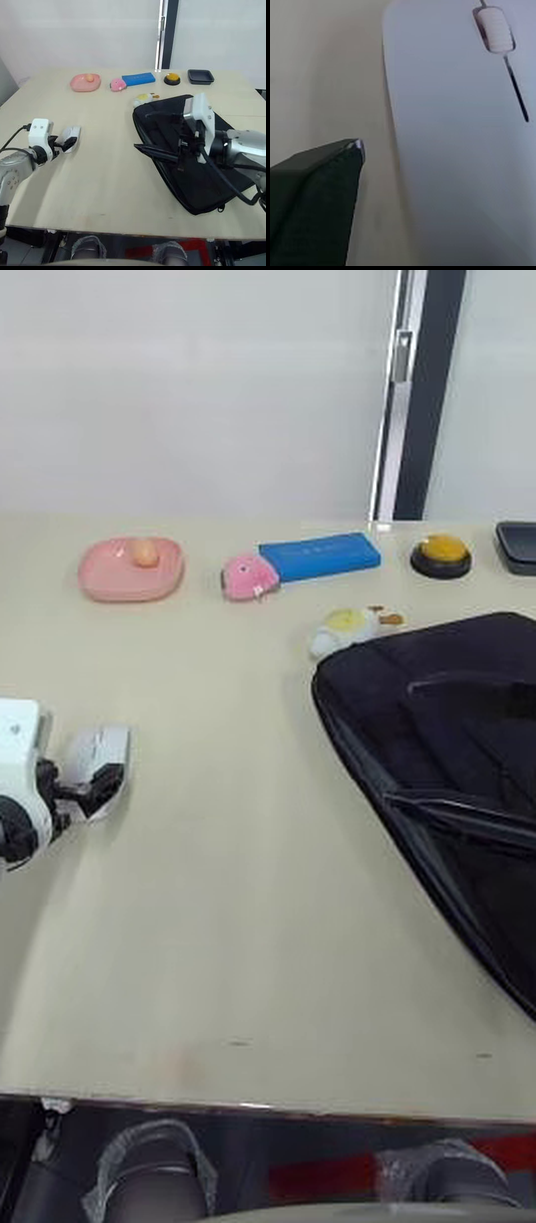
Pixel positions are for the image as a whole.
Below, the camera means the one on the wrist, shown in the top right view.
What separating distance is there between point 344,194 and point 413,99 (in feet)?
0.095

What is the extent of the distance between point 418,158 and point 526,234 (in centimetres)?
2.7

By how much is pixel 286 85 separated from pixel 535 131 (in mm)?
81

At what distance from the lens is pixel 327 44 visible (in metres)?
0.161

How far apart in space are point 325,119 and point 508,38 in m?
0.058

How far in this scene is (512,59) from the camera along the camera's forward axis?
0.390 ft

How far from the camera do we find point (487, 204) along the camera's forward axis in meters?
0.099

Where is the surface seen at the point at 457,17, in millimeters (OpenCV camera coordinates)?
(14, -30, 131)

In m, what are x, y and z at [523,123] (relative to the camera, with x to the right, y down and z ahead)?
(0.026, -0.002, 0.107)

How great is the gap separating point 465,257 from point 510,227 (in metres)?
0.010

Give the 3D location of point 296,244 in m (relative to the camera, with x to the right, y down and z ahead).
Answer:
(-0.014, 0.015, 0.071)

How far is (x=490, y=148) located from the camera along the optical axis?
0.344ft

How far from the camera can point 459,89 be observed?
115mm

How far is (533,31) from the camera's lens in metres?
0.126

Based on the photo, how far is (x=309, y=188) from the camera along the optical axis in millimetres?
78

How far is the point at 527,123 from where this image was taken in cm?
10.7

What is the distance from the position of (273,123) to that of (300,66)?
2.0 cm

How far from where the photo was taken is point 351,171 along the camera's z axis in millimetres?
105
